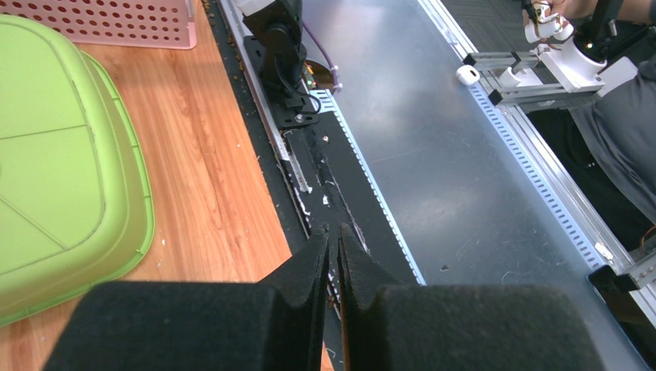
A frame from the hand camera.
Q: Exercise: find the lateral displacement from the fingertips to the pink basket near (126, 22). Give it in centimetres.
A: Roughly 27.1cm left.
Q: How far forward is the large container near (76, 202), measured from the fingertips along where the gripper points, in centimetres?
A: Approx. 6.5cm.
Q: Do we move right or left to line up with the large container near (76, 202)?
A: From what I can see, left.
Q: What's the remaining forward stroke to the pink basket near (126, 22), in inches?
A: 13.7in more.
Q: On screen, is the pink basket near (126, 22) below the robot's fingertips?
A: No.
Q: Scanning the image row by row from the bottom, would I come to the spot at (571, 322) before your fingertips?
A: Yes.
